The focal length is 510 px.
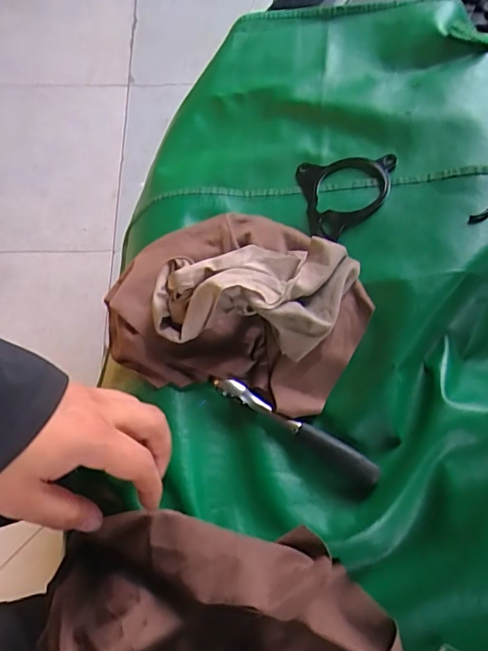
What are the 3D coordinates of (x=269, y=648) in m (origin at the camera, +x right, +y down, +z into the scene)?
(0.017, 0.224, 0.356)

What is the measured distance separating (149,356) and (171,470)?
9.2 centimetres

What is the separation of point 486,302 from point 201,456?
0.257 m

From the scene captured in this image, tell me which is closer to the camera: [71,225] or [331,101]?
[331,101]

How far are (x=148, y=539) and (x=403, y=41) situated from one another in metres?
0.504

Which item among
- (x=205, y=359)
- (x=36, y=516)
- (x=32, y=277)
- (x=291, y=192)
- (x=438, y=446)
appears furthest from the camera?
(x=32, y=277)

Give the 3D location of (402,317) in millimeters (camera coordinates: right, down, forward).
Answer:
(121, -6, 391)

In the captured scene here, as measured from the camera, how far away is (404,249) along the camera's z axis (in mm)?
416

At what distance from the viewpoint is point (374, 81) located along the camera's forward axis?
49.3 cm

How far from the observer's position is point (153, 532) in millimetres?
349

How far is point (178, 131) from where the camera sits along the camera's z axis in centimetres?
51.9

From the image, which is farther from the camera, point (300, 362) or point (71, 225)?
point (71, 225)

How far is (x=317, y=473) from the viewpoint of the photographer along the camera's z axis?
0.380 meters

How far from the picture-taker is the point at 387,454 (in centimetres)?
37.9

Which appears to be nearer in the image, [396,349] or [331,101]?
[396,349]

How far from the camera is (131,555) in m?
0.352

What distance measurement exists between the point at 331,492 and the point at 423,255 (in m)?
0.198

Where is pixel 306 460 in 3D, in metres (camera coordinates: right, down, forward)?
(0.047, 0.101, 0.382)

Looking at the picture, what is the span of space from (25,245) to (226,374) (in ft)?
3.707

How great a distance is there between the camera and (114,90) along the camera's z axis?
5.117ft

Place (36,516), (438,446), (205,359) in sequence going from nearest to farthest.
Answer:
(36,516) < (438,446) < (205,359)

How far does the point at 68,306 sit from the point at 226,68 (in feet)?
3.163

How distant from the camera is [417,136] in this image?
459 millimetres
